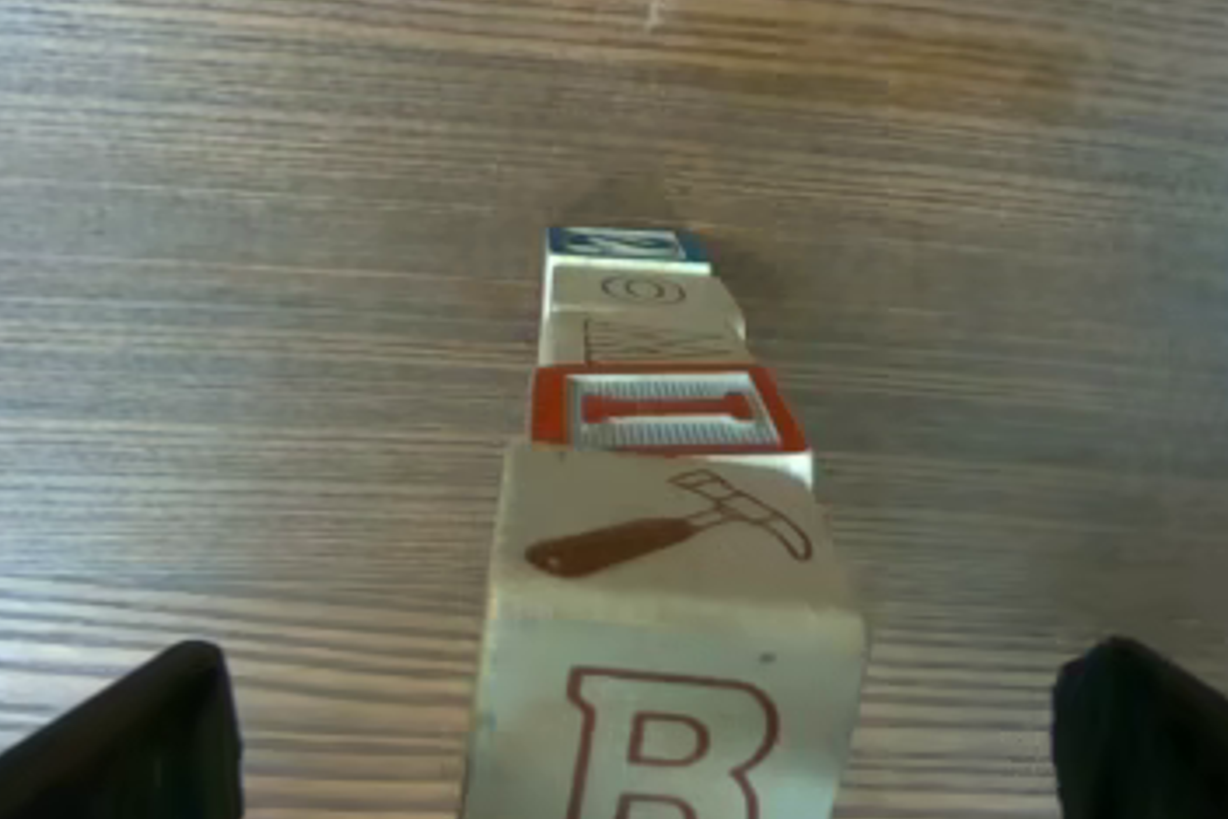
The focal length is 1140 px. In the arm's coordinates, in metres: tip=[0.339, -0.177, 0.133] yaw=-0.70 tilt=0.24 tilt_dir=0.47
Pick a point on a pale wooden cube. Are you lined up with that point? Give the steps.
Pale wooden cube: pixel (676, 628)
Where the gripper would land: (656, 702)
Gap right in the image ≈ 0.001 m
Gap up in the image ≈ 0.010 m
Image right, in the arm's axes = (cos(yaw), sin(yaw)) = (cos(-0.70), sin(-0.70)) = (0.765, -0.644)
Image up, in the arm's axes = (-sin(yaw), cos(yaw)) = (0.644, 0.765)
Move = gap right * image right + gap up * image up = 0.001 * (0.765, -0.644) + 0.010 * (0.644, 0.765) = (0.007, 0.007) m
Goal = tip + move = (0.339, -0.177) + (0.007, 0.007) = (0.346, -0.170) m
Distance to move = sqrt(0.007^2 + 0.007^2) = 0.010 m
Lined up (within 0.02 m)? 0.010 < 0.02, so yes
